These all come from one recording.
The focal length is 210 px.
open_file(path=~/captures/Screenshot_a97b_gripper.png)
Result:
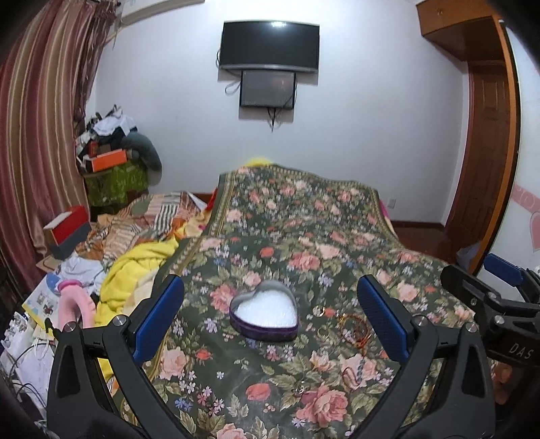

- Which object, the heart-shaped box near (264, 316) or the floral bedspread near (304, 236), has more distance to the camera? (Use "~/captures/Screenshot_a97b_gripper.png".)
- The floral bedspread
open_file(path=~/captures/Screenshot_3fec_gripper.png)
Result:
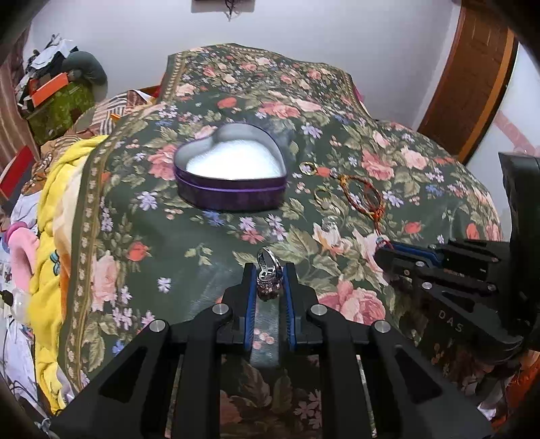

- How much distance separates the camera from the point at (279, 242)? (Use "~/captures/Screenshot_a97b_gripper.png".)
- Around 44.7 cm
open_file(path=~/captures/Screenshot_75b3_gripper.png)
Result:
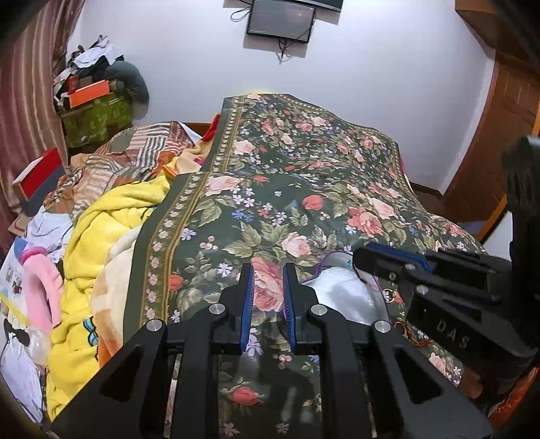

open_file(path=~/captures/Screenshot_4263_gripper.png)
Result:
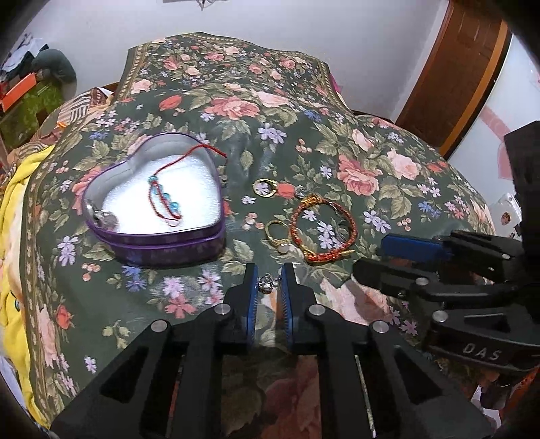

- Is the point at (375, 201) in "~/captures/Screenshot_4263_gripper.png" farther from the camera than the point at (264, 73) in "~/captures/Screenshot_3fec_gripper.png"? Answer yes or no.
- No
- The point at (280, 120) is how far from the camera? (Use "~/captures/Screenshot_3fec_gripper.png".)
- Around 25.0 cm
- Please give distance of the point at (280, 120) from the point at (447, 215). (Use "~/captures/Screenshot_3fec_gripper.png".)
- Around 24.1 cm
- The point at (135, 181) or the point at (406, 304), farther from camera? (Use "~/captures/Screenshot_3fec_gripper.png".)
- The point at (135, 181)
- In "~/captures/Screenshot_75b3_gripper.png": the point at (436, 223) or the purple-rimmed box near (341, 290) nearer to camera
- The purple-rimmed box near (341, 290)
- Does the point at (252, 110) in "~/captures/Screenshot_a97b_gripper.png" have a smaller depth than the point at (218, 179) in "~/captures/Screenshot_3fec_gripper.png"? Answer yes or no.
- No
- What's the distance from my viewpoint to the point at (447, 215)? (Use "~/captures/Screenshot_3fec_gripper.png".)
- Around 17.6 cm
